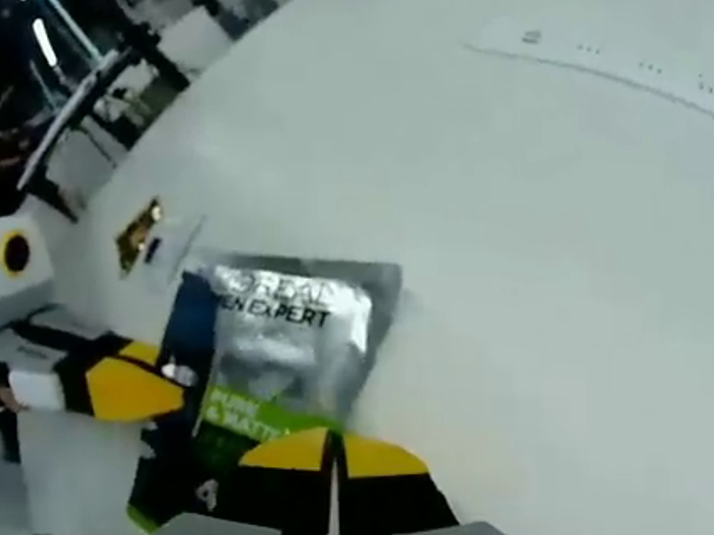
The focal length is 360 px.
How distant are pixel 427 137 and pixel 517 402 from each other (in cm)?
13.7

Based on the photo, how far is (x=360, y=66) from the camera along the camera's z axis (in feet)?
0.821

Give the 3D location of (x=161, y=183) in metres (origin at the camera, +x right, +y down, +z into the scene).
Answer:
(-0.194, -0.085, 0.311)

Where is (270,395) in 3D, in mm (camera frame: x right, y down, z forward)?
(-33, 50, 131)

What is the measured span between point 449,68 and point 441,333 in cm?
17.4

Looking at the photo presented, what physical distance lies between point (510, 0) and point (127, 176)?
0.477 m

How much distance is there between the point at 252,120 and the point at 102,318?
21.5 centimetres

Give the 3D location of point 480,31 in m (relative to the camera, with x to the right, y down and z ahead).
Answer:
(0.095, -0.175, 0.213)

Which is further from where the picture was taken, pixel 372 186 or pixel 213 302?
pixel 372 186

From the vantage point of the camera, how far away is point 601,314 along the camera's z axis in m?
0.103

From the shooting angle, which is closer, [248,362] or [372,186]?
[248,362]

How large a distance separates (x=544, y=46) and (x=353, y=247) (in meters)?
0.185

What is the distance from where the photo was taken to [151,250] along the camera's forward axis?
0.250 m

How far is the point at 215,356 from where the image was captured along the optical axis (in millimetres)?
147

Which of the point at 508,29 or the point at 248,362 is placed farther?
the point at 508,29

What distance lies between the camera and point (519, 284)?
0.123 metres

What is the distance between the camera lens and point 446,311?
0.130 meters

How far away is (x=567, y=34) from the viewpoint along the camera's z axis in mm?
175

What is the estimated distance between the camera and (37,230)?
0.154 meters

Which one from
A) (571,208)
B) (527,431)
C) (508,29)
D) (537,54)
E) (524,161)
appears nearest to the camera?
(527,431)

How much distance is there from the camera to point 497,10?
221 mm

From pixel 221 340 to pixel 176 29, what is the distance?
76.44 inches

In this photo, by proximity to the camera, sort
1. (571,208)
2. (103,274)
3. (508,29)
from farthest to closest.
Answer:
(103,274), (508,29), (571,208)
